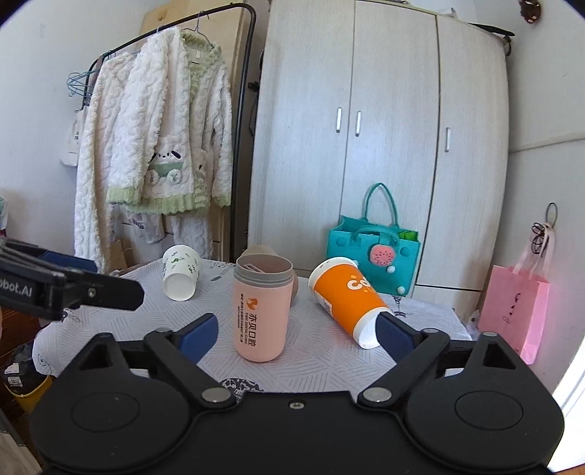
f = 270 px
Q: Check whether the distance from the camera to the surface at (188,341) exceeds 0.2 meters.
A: No
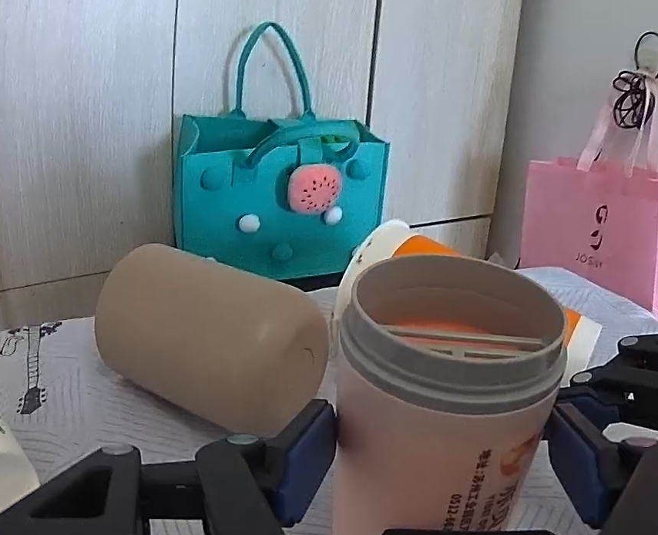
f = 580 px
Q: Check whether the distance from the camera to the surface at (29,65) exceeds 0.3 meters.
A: Yes
